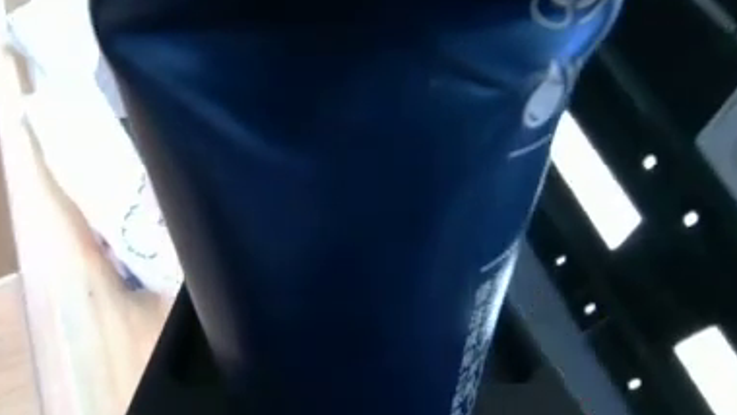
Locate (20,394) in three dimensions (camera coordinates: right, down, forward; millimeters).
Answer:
(-173, 93, 292)

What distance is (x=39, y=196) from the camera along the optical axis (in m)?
0.347

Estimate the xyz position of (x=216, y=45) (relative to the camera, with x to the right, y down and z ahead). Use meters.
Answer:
(-0.012, -0.012, 0.047)

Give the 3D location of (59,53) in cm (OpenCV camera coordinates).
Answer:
(-20.3, -10.2, 39.3)

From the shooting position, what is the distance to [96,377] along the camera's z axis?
0.330 meters

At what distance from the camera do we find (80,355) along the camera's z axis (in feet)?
1.051

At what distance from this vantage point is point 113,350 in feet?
1.233

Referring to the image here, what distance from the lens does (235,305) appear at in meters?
0.057

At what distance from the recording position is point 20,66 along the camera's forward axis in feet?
1.222

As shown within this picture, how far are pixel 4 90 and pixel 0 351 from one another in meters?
0.164

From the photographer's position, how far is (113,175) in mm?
416

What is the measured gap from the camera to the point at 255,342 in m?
0.059

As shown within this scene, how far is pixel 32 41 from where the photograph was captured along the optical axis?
0.371 meters
